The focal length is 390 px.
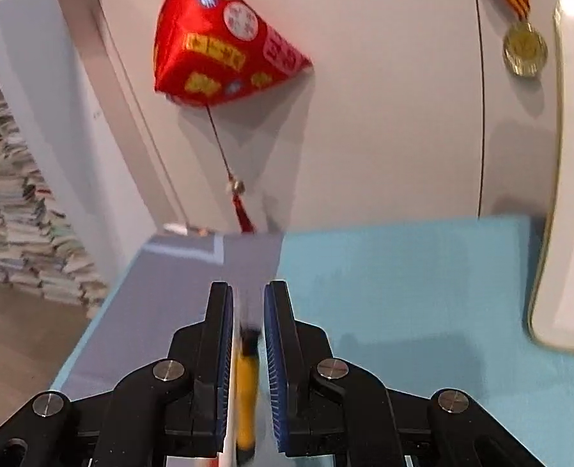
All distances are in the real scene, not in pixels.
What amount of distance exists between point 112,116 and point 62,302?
886 millimetres

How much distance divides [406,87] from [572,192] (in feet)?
1.055

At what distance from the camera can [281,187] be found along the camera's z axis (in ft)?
2.077

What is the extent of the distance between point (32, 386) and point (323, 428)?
1.194 meters

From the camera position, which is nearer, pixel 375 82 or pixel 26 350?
pixel 375 82

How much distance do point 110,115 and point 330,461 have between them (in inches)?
21.75

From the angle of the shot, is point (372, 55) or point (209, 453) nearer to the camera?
point (209, 453)

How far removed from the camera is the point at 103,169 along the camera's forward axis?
609 mm

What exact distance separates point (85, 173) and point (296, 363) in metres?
0.660

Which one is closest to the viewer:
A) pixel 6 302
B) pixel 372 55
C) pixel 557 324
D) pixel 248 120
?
pixel 557 324

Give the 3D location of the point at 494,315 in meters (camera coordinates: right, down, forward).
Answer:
(0.161, 0.067, 0.272)

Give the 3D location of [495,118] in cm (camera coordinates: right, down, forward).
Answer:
(29.2, -14.9, 47.5)

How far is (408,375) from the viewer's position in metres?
0.257

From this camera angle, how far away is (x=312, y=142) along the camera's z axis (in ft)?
1.857

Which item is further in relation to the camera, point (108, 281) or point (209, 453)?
point (108, 281)

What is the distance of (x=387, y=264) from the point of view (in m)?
0.342

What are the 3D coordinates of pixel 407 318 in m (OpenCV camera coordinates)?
(0.095, 0.068, 0.294)

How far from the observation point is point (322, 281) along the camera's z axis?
34.5 cm

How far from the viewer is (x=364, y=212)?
63.1 cm

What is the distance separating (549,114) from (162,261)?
0.544 metres

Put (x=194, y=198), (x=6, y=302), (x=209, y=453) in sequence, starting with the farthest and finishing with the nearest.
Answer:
(x=6, y=302) → (x=194, y=198) → (x=209, y=453)

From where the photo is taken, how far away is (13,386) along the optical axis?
911mm

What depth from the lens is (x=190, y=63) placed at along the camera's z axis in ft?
1.192
